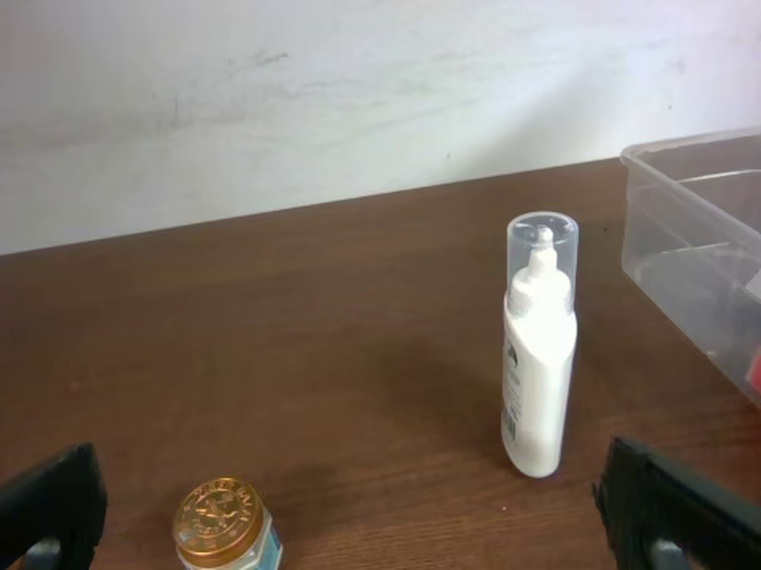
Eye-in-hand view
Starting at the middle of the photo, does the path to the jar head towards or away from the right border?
away from
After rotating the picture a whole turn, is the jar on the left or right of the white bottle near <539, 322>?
left
